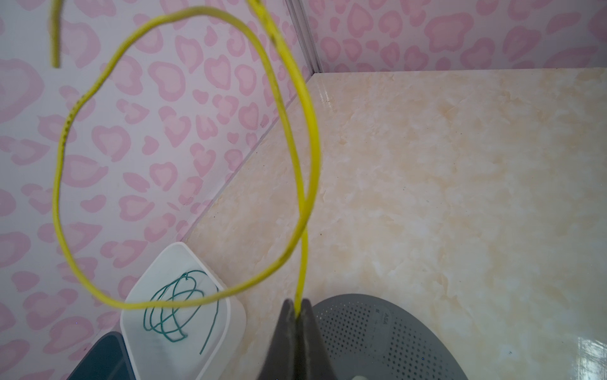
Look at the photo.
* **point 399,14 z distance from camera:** 51 centimetres.
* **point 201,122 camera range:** 52 centimetres.
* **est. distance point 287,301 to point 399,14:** 65 centimetres.
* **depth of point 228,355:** 32 centimetres.
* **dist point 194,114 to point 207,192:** 19 centimetres.
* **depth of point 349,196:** 41 centimetres.
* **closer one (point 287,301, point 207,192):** Point 287,301.
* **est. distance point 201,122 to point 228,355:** 46 centimetres.
